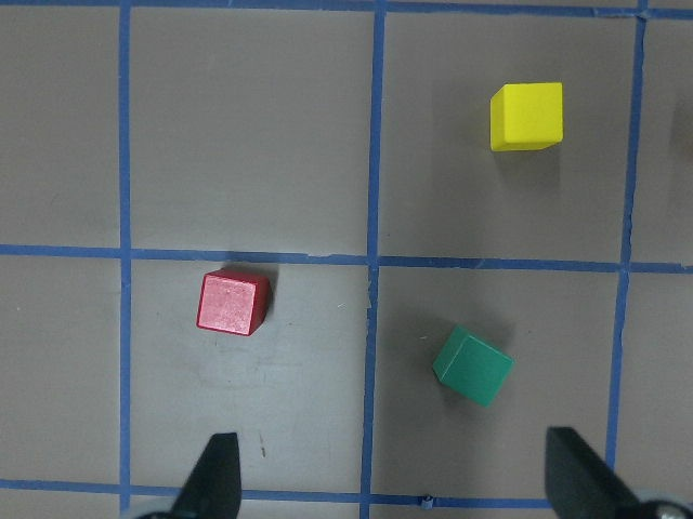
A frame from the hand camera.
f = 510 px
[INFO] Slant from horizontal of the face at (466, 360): 4°
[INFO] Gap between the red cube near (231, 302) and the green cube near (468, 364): 0.162 m
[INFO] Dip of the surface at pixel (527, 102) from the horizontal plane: 2°
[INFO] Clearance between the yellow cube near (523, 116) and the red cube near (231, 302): 0.236 m
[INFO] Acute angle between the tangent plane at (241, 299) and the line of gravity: 87°
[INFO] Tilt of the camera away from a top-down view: 6°
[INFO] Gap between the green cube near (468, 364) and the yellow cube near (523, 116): 0.162 m
